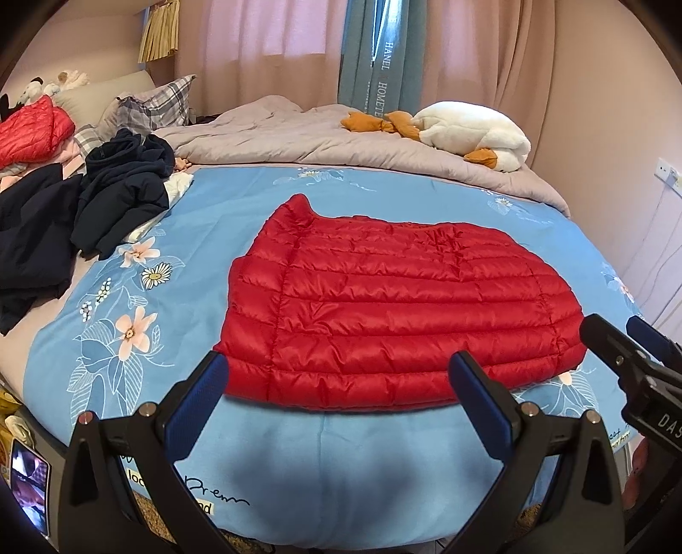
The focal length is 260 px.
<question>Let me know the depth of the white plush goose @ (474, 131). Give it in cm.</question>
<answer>72.9 cm.</answer>
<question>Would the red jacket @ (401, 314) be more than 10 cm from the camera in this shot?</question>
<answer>Yep.</answer>
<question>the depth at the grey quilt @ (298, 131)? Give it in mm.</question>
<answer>824 mm.</answer>
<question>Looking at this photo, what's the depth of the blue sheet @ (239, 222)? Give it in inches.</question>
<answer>18.5 in.</answer>
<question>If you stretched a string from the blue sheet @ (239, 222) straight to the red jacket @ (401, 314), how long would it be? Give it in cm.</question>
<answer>37.9 cm.</answer>
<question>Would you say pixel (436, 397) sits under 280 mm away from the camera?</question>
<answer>Yep.</answer>
